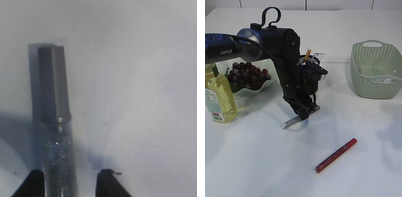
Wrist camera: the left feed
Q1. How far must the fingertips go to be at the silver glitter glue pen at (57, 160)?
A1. 0.5 inches.

